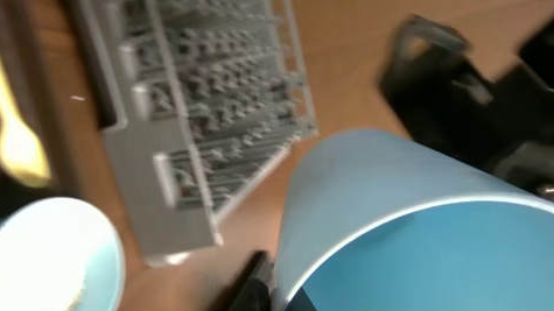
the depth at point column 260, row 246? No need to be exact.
Estimated at 29 inches.
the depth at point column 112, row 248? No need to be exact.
Estimated at 13 inches.
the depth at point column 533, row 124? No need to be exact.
Estimated at 9 inches.
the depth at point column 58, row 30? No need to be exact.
Estimated at 14 inches.
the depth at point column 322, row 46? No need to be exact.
Estimated at 35 inches.
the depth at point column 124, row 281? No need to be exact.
Estimated at 15 inches.
